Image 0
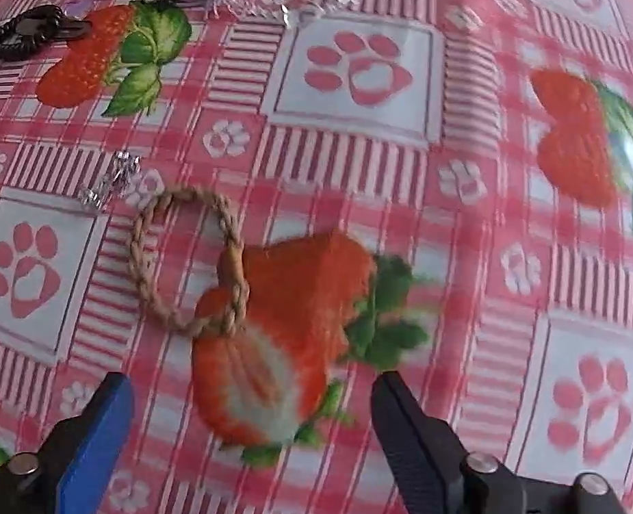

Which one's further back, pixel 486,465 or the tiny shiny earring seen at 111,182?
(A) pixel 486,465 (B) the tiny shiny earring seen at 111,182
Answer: B
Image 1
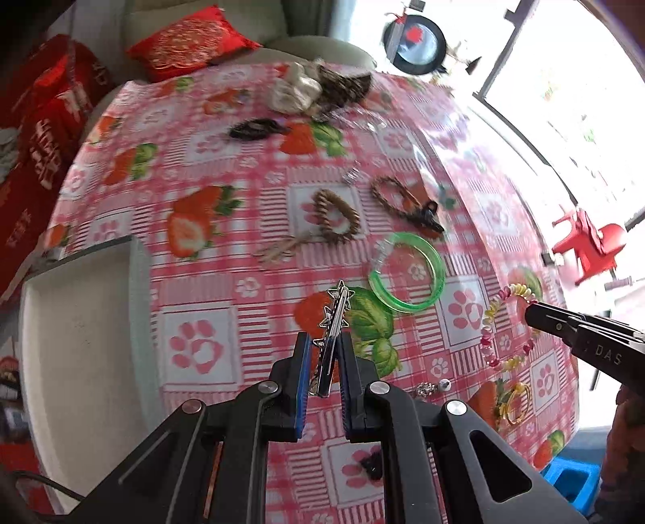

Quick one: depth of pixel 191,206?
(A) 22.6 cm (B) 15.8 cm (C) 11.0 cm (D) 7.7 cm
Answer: A
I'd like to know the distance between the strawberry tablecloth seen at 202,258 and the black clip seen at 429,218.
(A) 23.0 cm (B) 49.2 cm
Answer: A
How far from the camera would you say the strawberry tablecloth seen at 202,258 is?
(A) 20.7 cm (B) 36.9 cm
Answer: A
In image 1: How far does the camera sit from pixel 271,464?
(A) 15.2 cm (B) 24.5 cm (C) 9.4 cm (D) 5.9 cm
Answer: A
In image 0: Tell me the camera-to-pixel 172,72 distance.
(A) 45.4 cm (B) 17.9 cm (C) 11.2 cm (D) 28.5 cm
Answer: B
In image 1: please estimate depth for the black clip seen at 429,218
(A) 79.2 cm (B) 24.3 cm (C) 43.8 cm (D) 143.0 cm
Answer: B
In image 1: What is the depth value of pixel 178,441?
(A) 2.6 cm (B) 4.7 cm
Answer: B
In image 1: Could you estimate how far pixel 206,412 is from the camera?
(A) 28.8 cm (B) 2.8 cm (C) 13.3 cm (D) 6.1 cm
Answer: D
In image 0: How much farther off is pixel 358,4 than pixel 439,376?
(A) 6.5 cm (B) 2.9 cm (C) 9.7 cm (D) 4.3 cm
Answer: D
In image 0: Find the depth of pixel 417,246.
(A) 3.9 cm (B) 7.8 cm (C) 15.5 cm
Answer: C
